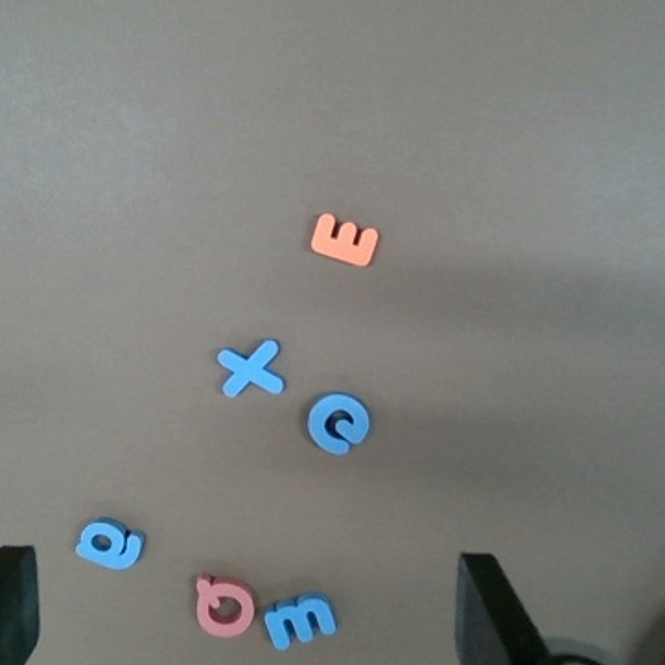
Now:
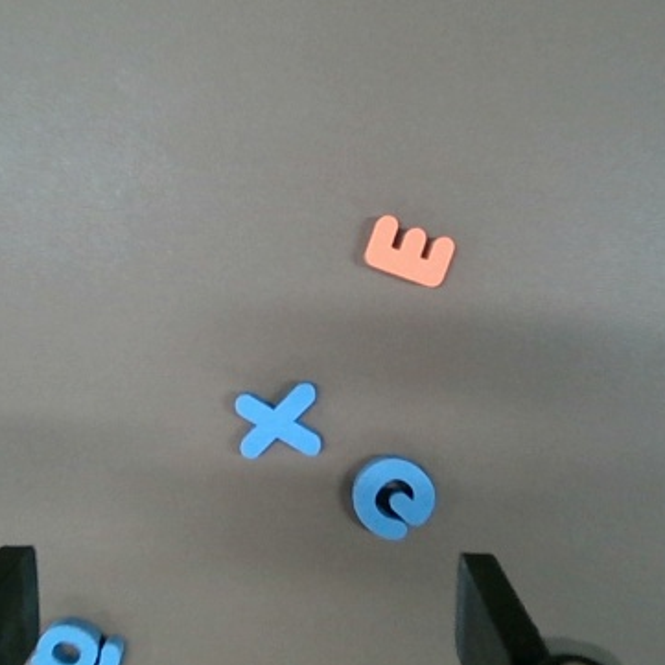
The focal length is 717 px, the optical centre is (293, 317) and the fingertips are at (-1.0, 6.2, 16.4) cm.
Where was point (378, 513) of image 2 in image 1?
[327, 435]
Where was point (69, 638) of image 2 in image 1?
[102, 531]
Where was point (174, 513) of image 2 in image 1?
[175, 438]
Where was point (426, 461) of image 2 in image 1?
[363, 396]
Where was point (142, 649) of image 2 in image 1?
[157, 539]
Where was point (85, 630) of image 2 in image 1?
[114, 526]
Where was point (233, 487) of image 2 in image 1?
[218, 418]
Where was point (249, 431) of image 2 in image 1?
[229, 377]
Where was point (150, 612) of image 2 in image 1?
[161, 512]
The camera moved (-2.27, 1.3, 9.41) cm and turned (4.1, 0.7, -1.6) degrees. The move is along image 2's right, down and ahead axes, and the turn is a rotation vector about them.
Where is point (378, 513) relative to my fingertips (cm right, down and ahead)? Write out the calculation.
Same point in image 1: (327, 435)
Lens distortion: small
Without the rotation = (327, 435) rotated by (-4.1, -0.7, 1.6) degrees = (315, 489)
Disparity in x = 315 - 378 = -63 px
Pixels from centre = 315 - 293 = 22 px
Depth = (focal length · move right - pixels from centre · move ahead) / disparity = (717 · (-2.27) - 22 · 9.41) / (-63) = (-1627.59 - 207.02) / (-63) = -1834.61 / (-63) = 29.1 cm
Right of the camera = (x - centre x) · depth / focal length = (378 - 293) · 29.1 / 717 = 3.4 cm
Down from the camera = (y - centre y) · depth / focal length = (513 - 317) · 29.1 / 717 = 8.0 cm
From the fingertips = (right, down, depth) - fingertips = (3.4, 8.0, 29.1) - (-1.0, 6.2, 16.4) = (4.4, 1.8, 12.7) cm
If I closed now, would that point be between the fingertips? no
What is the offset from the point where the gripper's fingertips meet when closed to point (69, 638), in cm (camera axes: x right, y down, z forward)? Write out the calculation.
Same point in image 1: (102, 531)
Lens distortion: small
Without the rotation = (102, 531) rotated by (-4.1, -0.7, 1.6) degrees = (81, 583)
Disparity in y = 583 - 638 = -55 px
Pixels from centre = 583 - 317 = 266 px
Depth = (focal length · move down - pixels from centre · move ahead) / disparity = (717 · 1.3 - 266 · 9.41) / (-55) = (932.1 - 2503.06) / (-55) = -1570.96 / (-55) = 28.6 cm
Right of the camera ≈ -9.0 cm
Down from the camera ≈ 12.9 cm
From the fingertips = (right, down, depth) - fingertips = (-9.0, 12.9, 28.6) - (-1.0, 6.2, 16.4) = (-8.0, 6.7, 12.2) cm
If I closed now, would that point be between the fingertips? no
